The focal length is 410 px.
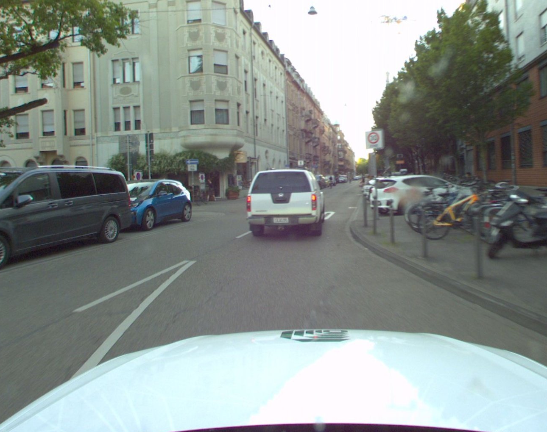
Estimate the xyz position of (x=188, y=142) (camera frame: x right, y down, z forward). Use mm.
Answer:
(-6052, -5273, 29706)

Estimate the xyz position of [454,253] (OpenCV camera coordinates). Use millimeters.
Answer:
(3145, 633, 6987)

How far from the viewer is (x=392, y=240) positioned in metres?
8.52

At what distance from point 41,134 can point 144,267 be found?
3021 centimetres

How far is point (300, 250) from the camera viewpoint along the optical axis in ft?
28.7

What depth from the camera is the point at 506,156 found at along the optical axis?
91.3ft

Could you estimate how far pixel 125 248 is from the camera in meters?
9.86

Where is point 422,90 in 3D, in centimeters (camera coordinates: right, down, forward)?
(842, -702, 2209)

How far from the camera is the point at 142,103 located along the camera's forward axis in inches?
1223

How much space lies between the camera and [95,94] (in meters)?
31.9

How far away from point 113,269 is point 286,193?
408cm

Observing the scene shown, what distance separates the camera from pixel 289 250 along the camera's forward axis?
8697mm

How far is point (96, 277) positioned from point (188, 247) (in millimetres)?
2893

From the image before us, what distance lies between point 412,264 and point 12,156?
118 ft

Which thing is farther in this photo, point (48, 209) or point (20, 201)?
point (48, 209)

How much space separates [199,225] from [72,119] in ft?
78.3

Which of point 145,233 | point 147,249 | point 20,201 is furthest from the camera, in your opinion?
point 145,233

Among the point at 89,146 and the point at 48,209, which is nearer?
the point at 48,209

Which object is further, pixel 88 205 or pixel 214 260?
pixel 88 205

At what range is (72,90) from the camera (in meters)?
32.3

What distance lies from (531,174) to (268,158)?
25446 millimetres

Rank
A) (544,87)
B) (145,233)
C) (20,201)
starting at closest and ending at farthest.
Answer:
1. (20,201)
2. (145,233)
3. (544,87)

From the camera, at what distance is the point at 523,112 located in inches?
755
